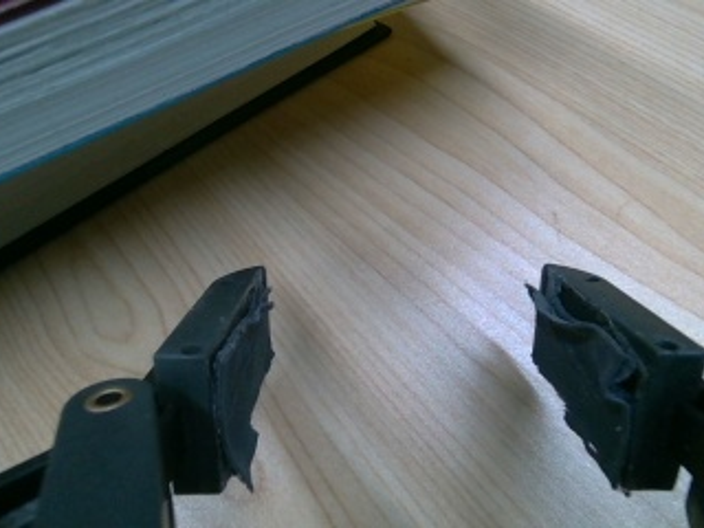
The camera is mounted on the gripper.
Of the pair the point at (654, 335) and the point at (276, 240), the one farther out is the point at (276, 240).
Along the camera's viewing axis, the point at (3, 95) is 2.6 inches out.
The segment joining the point at (654, 335) and the point at (137, 265) has a length of 4.7 inches.
In this photo, of the point at (1, 507) and the point at (137, 265), the more distant one is the point at (137, 265).
The camera is separated from the point at (656, 328) by 2.7 inches.
